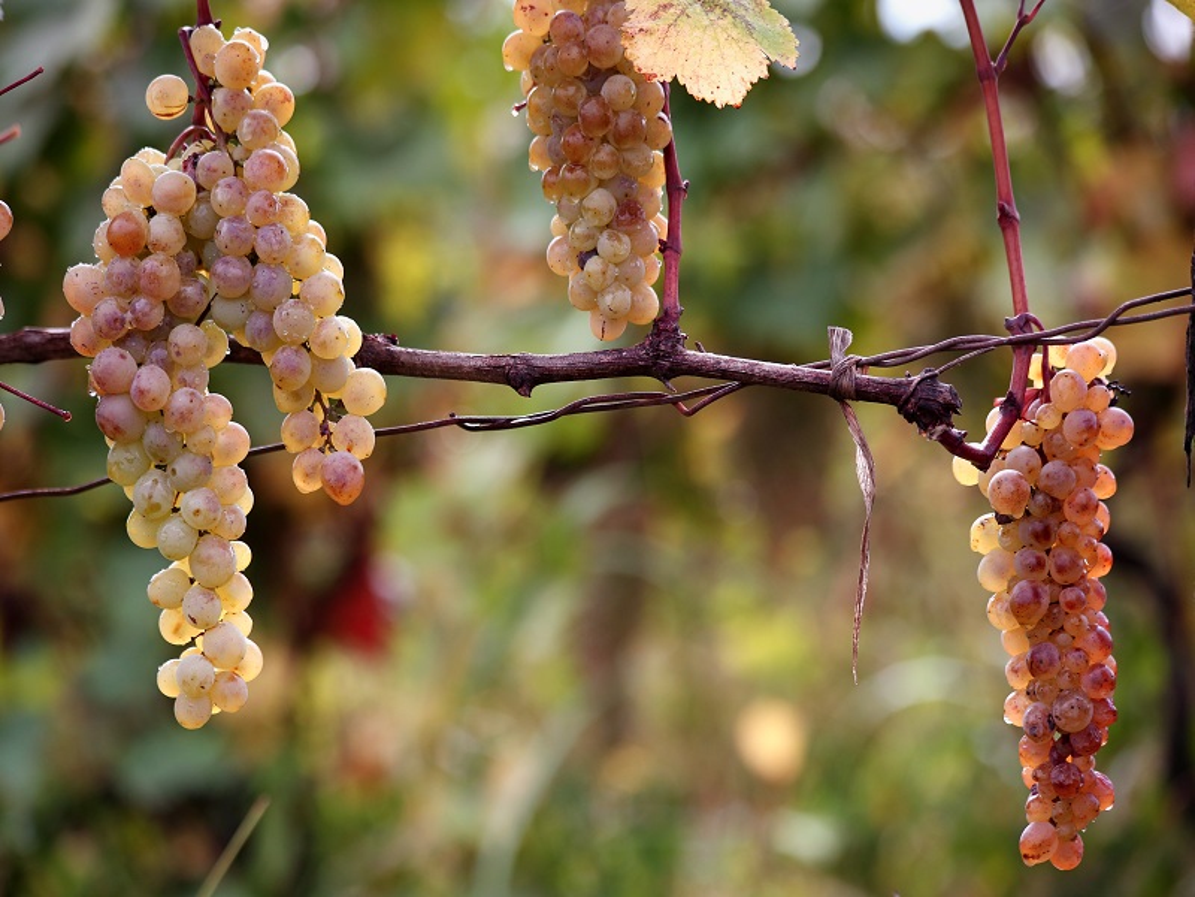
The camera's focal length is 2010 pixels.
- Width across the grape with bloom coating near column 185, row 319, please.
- Best guess: 3.6 inches.
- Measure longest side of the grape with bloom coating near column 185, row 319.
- around 8.8 inches
